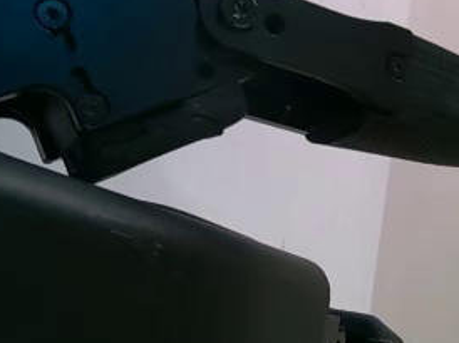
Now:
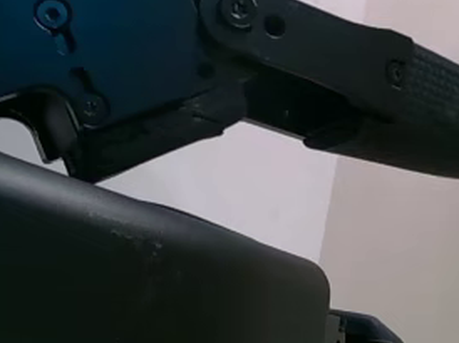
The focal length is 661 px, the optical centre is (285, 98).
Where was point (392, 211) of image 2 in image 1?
[442, 217]
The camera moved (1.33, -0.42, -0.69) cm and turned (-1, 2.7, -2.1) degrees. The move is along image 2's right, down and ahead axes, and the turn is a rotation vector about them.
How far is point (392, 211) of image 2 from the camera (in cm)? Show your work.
Match in image 1: (442, 217)
Lens distortion: small
Without the rotation = (442, 217) rotated by (1, -2.7, 2.1) degrees = (405, 209)
Parallax in x = 405 - 392 = 13 px
Pixels from centre = 405 - 285 = 120 px
Depth = (focal length × move right - pixels from centre × move ahead) / parallax = (661 × 1.33 - 120 × (-0.69)) / 13 = (879.13 - (-82.8)) / 13 = 961.93 / 13 = 74.0 cm
